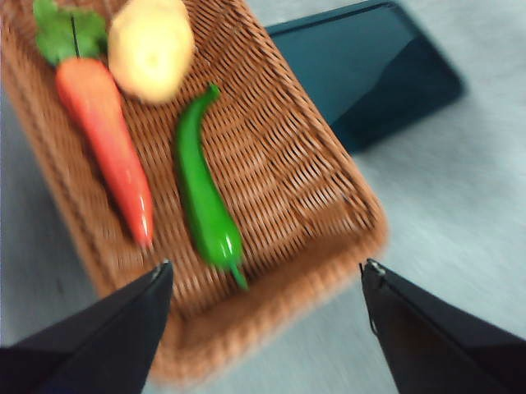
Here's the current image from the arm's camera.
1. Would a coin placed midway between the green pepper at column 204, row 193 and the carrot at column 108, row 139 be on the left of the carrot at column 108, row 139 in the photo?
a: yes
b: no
b: no
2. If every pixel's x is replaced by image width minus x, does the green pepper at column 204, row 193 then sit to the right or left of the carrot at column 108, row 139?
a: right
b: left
b: left
